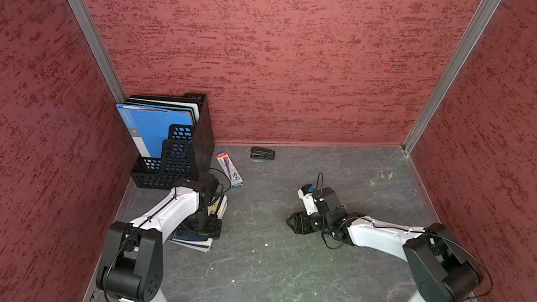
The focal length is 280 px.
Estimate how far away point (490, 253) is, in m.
0.825
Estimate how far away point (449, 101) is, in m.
1.014
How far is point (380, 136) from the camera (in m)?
1.228
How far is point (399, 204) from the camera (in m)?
1.049
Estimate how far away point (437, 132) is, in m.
1.072
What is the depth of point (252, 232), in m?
0.971
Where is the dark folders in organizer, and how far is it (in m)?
(155, 101), 0.934 m
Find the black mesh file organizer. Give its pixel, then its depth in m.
(189, 149), 0.875 m
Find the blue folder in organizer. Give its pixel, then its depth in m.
(149, 127), 0.940 m
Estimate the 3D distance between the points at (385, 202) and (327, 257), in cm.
33.2
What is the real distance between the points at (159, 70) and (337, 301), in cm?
96.6
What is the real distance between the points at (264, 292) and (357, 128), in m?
0.769
